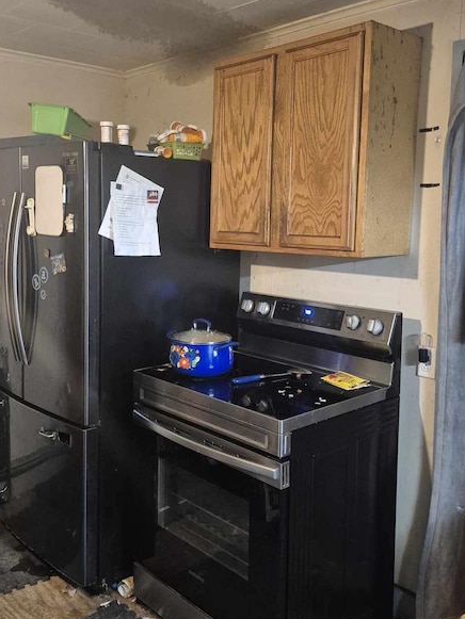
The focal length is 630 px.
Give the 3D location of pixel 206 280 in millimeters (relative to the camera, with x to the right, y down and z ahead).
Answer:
(-119, -131, 2811)

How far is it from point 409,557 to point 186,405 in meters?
1.07

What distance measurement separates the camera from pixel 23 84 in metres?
3.25

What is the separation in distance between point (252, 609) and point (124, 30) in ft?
7.83

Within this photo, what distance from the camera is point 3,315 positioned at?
2.89 meters

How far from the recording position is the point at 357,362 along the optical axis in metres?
2.47

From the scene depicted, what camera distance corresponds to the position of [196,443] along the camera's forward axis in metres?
2.21

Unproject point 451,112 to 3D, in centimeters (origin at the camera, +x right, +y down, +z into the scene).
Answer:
(75, -68, 218)

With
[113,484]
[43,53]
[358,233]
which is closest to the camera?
[358,233]

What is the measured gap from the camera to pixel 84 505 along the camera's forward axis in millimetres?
2493

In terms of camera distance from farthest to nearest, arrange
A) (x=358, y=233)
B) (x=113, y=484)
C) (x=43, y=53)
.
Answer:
(x=43, y=53)
(x=113, y=484)
(x=358, y=233)

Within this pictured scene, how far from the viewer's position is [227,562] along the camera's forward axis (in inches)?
87.4

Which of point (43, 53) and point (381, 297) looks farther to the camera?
point (43, 53)

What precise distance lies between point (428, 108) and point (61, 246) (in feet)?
4.87

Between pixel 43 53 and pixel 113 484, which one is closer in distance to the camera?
pixel 113 484

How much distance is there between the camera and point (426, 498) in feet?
8.00

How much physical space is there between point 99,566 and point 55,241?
1325 millimetres

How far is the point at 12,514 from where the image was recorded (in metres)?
2.97

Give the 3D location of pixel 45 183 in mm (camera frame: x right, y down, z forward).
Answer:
(-764, -514, 2500)

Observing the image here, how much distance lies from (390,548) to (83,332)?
1.44 m

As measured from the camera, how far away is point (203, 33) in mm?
2801

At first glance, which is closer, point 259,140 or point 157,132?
point 259,140

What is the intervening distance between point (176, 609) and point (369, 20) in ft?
7.44
